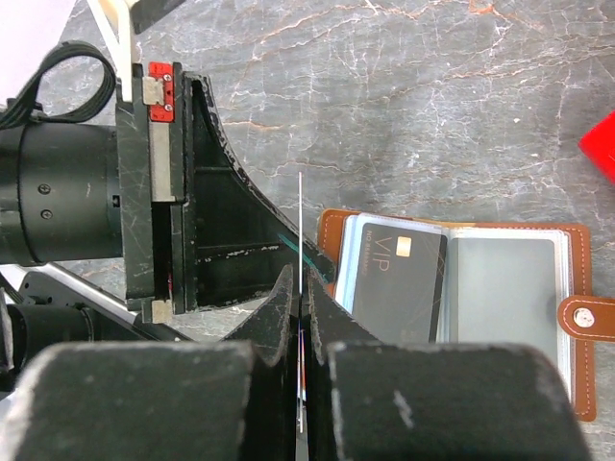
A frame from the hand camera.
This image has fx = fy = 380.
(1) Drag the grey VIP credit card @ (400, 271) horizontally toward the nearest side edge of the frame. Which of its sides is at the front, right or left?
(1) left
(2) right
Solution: 2
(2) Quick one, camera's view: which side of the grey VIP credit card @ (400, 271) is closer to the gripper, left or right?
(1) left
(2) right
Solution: 1
